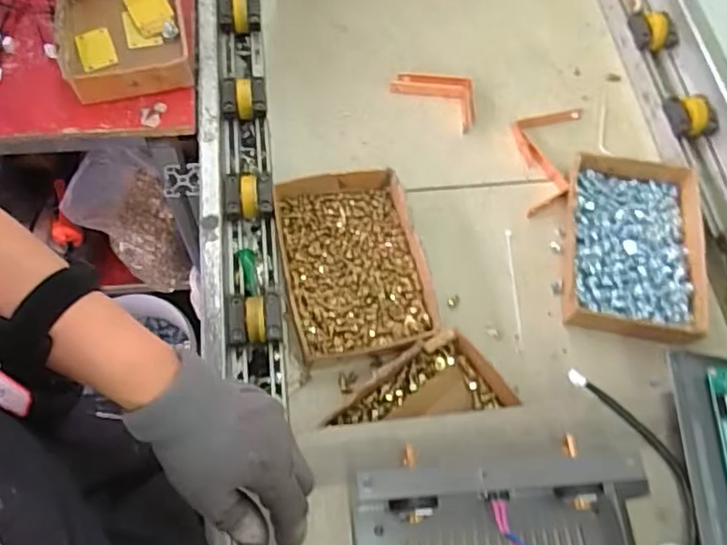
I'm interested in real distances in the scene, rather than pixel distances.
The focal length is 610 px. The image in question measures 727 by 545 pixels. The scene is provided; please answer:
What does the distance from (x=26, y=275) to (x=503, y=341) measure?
1.636 feet

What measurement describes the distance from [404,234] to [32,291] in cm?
44.2

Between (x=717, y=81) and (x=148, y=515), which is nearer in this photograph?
(x=148, y=515)

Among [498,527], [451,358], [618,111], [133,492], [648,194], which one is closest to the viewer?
[133,492]

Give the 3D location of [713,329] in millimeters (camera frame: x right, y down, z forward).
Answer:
(370, 60, 655)

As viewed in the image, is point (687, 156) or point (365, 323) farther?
point (687, 156)

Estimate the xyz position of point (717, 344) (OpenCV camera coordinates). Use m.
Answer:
(0.370, 0.075, 0.647)

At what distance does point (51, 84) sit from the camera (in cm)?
71.5

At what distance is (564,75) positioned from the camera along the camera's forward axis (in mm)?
869

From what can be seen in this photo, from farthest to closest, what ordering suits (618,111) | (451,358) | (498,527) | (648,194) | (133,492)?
1. (618,111)
2. (648,194)
3. (451,358)
4. (498,527)
5. (133,492)

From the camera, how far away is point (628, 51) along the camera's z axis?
34.38 inches

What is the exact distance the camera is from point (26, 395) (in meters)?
0.372

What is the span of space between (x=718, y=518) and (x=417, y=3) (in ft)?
2.491

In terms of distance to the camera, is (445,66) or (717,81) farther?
(445,66)

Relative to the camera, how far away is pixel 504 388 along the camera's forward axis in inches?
25.27

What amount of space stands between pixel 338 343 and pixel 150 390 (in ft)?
0.972

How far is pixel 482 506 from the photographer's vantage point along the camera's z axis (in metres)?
0.532

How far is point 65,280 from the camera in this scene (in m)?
0.357

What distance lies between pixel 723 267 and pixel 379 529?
1.639ft

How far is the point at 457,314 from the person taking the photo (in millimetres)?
699

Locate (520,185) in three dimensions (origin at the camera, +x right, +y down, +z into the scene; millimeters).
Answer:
(199, -111, 779)

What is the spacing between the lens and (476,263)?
733mm

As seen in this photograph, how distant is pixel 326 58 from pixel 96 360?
0.641 meters
